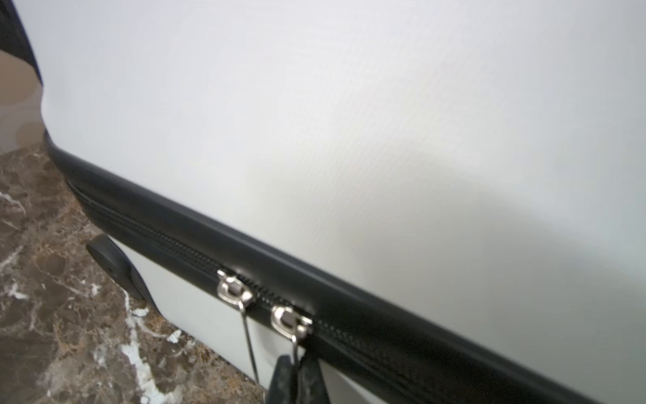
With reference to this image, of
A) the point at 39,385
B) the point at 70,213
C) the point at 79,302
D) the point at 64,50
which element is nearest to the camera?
the point at 64,50

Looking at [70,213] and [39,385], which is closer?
[39,385]

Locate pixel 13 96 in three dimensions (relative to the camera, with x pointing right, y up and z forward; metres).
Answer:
(-0.505, 0.160, 0.401)

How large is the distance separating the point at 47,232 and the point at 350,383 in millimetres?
353

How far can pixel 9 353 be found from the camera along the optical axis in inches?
6.89

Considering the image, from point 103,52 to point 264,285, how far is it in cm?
8.1

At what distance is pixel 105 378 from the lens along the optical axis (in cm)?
16.9

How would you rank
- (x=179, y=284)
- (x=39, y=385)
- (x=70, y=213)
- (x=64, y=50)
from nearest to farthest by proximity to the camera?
(x=64, y=50)
(x=179, y=284)
(x=39, y=385)
(x=70, y=213)

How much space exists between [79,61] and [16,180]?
0.407 m

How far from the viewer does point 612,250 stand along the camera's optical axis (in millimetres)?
46

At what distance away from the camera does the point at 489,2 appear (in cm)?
4.2

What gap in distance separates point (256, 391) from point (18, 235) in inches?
11.94

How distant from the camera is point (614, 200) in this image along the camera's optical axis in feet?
0.143

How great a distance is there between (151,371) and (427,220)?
21.2 cm

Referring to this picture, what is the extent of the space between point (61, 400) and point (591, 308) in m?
0.264

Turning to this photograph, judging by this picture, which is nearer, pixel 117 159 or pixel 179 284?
pixel 117 159

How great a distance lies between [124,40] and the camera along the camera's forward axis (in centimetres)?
7.2

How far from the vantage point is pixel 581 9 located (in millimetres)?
40

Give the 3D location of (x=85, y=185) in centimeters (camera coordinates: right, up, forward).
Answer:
(-9.6, 0.6, 10.1)

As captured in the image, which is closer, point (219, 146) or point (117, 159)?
point (219, 146)

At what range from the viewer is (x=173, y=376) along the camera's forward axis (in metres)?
0.173

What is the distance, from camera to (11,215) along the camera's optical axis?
27.7 cm

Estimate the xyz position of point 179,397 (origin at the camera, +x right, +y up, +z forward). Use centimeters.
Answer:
(-9.4, -11.9, 16.5)
